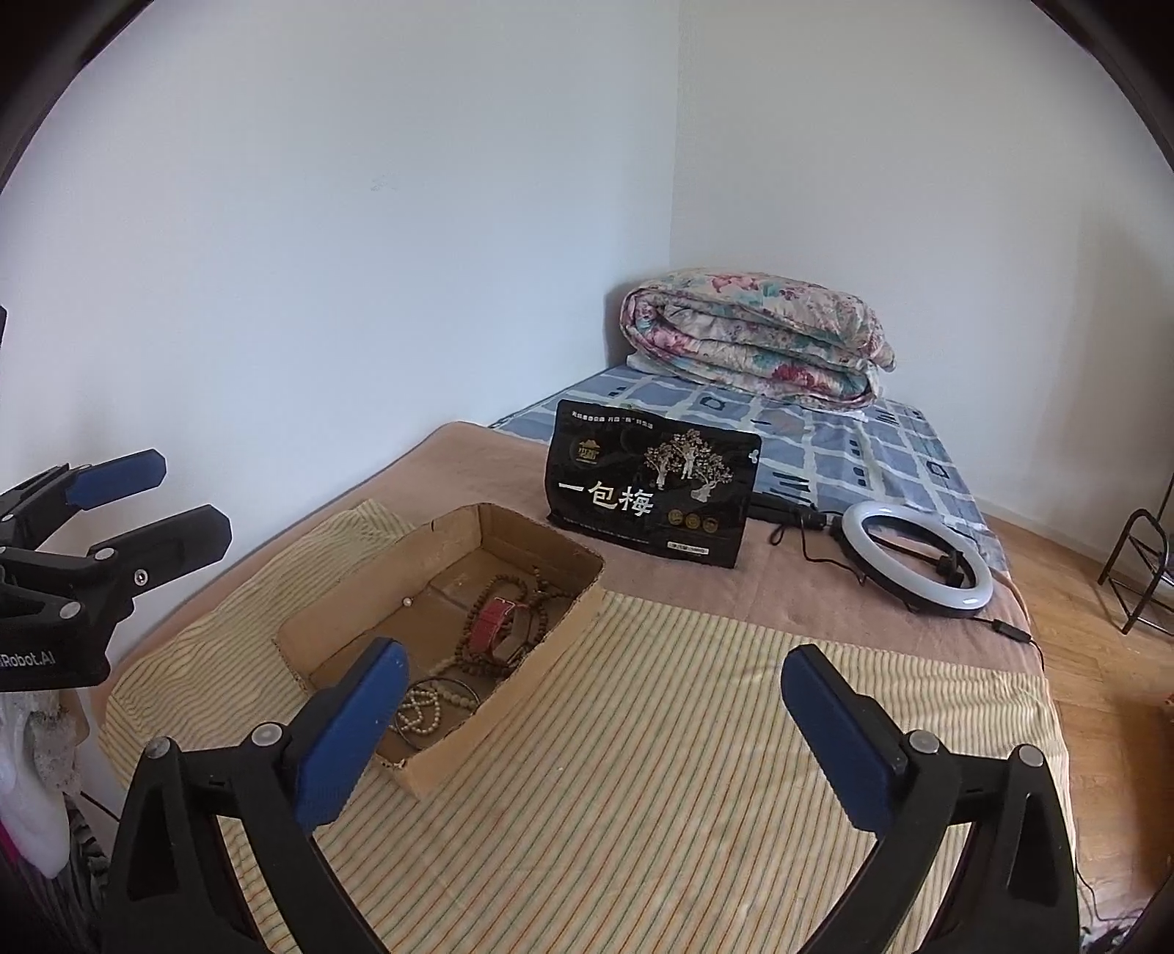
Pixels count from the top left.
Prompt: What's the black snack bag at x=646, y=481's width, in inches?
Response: About 6.0 in, judging by the image.

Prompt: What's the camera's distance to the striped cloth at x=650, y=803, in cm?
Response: Roughly 26.4 cm.

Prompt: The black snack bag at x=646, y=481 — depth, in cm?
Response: Roughly 50.2 cm.

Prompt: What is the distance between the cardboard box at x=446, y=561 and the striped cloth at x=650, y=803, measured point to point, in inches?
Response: Roughly 12.1 in in a straight line.

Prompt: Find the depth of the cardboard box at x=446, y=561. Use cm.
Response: 45.4 cm or so.

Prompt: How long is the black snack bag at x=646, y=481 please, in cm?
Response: Looks like 23.3 cm.

